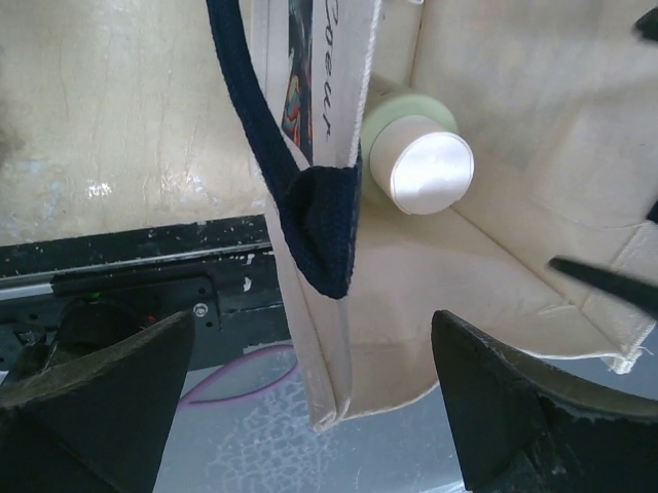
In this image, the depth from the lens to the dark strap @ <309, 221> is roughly 10.3 cm.
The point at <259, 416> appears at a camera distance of 48.0 cm.
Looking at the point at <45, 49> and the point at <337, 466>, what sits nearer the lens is the point at <45, 49>.
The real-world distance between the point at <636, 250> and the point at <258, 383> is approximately 38.7 cm.
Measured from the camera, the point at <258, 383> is 45.3 cm away.
